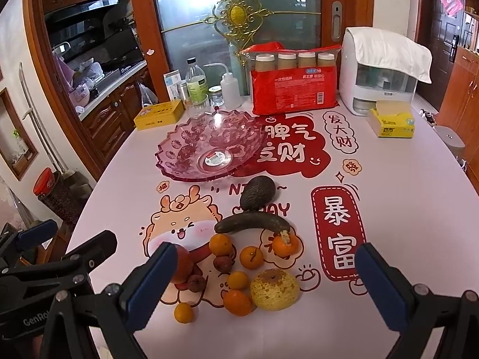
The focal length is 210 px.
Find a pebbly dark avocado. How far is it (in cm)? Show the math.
Position in the image: (258, 191)
Endpoints: (242, 208), (271, 179)
Apparent size = sqrt((271 - 242)^2 + (208 - 179)^2) = 41 px
Physical size ≈ 8.0 cm
Distance from the camera = focal length * physical size / apparent size = 210 * 8.0 / 41 = 41.0 cm
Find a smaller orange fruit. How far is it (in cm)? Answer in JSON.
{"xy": [251, 257], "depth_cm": 32.2}
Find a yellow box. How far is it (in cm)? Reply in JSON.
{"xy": [164, 113], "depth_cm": 65.6}
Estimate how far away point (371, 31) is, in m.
0.449
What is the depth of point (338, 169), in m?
0.486
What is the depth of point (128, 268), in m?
0.338
